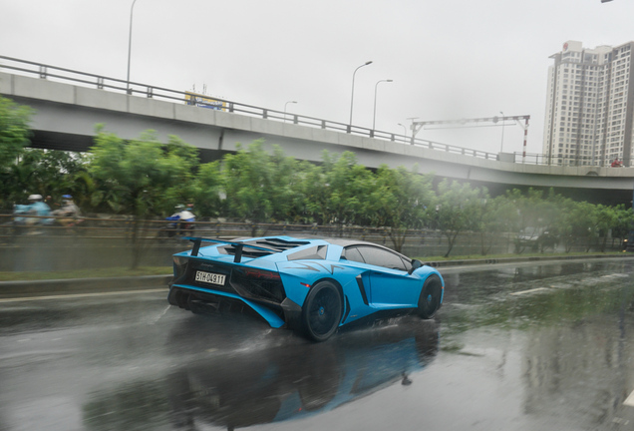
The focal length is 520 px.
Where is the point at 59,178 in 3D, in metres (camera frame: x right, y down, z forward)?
(-11.55, -1.68, 23.27)

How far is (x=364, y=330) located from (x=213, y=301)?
2.27 m

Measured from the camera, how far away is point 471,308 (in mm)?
9219

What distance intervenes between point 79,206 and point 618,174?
43.9m

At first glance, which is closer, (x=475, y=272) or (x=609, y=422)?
(x=609, y=422)

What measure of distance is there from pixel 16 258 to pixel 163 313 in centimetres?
486

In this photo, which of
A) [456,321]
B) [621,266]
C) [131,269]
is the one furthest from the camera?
[621,266]

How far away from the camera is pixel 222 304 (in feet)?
18.0

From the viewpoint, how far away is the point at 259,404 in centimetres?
398

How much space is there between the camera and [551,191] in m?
32.7

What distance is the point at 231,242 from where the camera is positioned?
19.0 feet

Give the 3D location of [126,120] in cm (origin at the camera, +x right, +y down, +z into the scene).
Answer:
(-833, -415, 2266)

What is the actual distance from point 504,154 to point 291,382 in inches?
1831

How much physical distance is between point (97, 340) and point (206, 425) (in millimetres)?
2433

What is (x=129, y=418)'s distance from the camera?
11.6 feet

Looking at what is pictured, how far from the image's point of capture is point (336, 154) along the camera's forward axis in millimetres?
21203

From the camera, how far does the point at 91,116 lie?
21750 mm

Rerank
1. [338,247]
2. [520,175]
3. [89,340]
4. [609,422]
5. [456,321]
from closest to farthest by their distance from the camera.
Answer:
[609,422]
[89,340]
[338,247]
[456,321]
[520,175]

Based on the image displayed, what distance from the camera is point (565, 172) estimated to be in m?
47.4

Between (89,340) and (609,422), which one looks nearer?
(609,422)

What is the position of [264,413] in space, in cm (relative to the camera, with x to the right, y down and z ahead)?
(-38, 145, 381)

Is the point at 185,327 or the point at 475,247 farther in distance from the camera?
the point at 475,247

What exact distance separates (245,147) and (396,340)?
21532 mm
